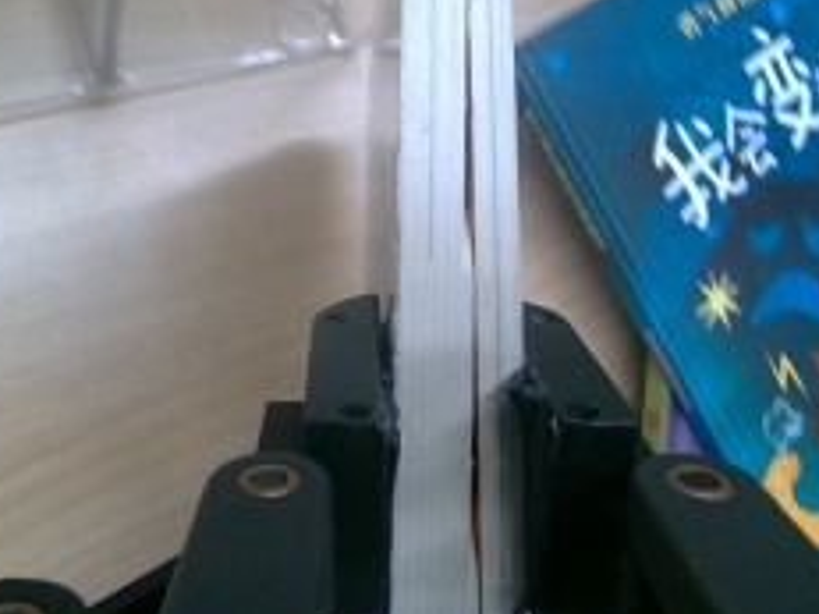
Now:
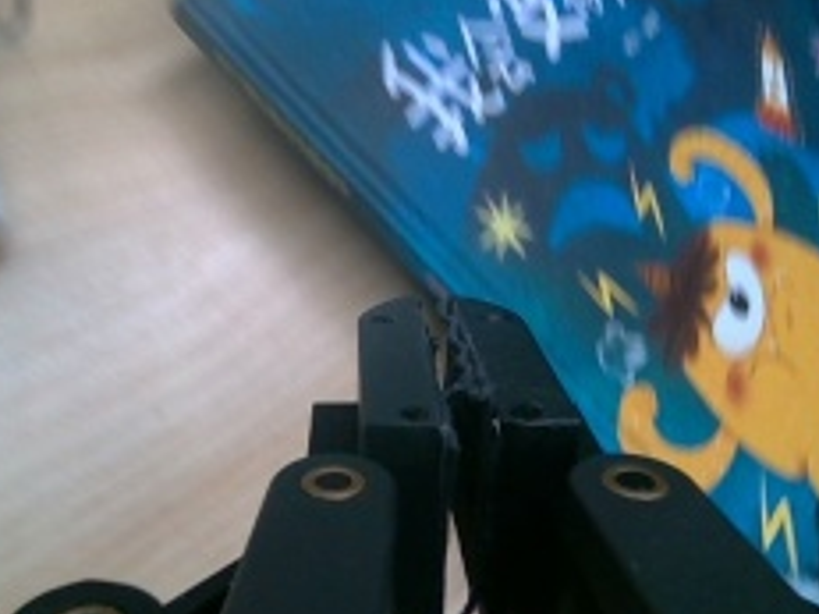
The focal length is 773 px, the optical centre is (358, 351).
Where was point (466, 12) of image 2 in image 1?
[734, 95]
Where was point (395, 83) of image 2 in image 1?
[662, 157]
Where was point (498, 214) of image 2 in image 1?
[716, 288]
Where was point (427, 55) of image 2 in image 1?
[693, 133]
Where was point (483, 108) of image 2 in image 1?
[728, 188]
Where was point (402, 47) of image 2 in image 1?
[674, 124]
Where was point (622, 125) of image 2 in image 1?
out of view
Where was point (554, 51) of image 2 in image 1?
[800, 141]
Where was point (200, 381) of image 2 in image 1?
hidden
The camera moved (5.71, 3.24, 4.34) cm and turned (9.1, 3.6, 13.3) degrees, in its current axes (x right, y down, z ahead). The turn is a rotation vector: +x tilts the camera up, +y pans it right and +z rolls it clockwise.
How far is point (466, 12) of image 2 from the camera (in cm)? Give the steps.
In image 1: (734, 95)
Lens distortion: small
With the camera's turn undone = (734, 95) rotated by (-9.1, -3.6, -13.3) degrees = (611, 162)
Disparity in y = 162 − 12 = 150 px
Pixels from centre = 162 − 351 = -189 px
Depth = (focal length × move down − pixels from centre × move ahead) ÷ disparity = (773 × 3.24 − (-189) × 4.34) ÷ 150 = (2504.52 − (-820.26)) ÷ 150 = 3324.78 ÷ 150 = 22.2 cm
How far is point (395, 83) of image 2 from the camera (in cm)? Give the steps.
In image 1: (662, 157)
Lens distortion: small
With the camera's turn undone = (662, 157) rotated by (-9.1, -3.6, -13.3) degrees = (563, 230)
Disparity in x = 563 − 395 = 168 px
Pixels from centre = 563 − 358 = 205 px
Depth = (focal length × move right − pixels from centre × move ahead) ÷ disparity = (773 × 5.71 − 205 × 4.34) ÷ 168 = (4413.83 − 889.7) ÷ 168 = 3524.13 ÷ 168 = 21.0 cm
